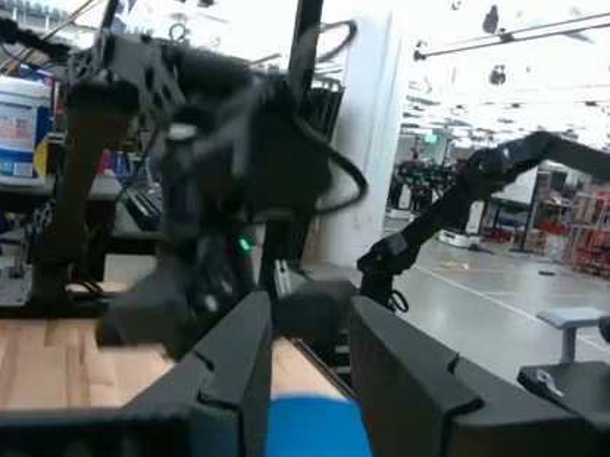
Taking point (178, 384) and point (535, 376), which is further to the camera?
point (535, 376)

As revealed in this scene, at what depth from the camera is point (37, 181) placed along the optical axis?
3.256 ft

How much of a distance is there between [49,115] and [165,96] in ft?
2.703

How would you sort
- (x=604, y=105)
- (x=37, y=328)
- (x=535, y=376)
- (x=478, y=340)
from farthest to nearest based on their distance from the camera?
(x=604, y=105) → (x=478, y=340) → (x=535, y=376) → (x=37, y=328)

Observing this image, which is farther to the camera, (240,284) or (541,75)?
(541,75)

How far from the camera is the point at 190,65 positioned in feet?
0.981

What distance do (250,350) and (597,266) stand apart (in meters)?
6.200

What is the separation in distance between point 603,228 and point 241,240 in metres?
5.974

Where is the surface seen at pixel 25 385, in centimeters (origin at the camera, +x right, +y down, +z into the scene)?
(-32.4, 18.2, 52.4)

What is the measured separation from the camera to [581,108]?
5.155m

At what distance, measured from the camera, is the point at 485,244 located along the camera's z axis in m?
5.652

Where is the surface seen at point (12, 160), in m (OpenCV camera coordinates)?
(-0.619, -0.143, 0.960)

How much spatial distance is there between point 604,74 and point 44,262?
18.831ft

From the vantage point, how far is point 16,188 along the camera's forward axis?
0.963 metres

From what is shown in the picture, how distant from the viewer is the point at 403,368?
0.074 metres

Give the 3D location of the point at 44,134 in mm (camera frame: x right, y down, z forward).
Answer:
(-559, -202, 981)

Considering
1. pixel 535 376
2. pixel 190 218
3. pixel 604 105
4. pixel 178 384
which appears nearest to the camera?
pixel 178 384

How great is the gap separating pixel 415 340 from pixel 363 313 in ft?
0.051

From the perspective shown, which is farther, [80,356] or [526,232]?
[526,232]

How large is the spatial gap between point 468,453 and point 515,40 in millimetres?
5775

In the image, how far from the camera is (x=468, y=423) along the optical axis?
0.189ft

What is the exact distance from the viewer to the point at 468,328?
341.7 cm

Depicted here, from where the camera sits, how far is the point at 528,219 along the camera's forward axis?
5503mm
